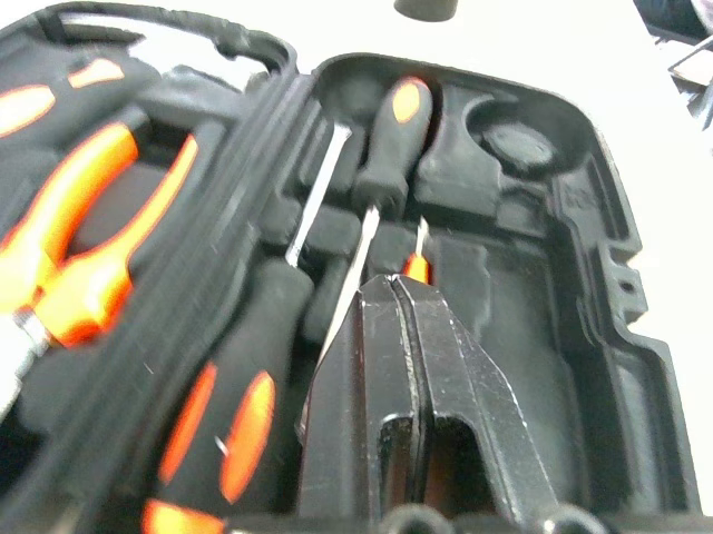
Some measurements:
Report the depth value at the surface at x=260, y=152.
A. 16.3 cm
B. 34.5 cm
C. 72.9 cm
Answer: A
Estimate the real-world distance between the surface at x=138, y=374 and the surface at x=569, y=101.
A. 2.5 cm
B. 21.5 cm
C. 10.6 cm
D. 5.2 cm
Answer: B
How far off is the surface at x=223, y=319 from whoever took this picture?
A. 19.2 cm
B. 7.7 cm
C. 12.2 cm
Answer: C
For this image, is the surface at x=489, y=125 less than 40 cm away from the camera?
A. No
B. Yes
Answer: B
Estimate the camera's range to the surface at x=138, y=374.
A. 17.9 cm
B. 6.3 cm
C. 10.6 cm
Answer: C
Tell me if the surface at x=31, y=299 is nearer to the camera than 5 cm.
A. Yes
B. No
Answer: B
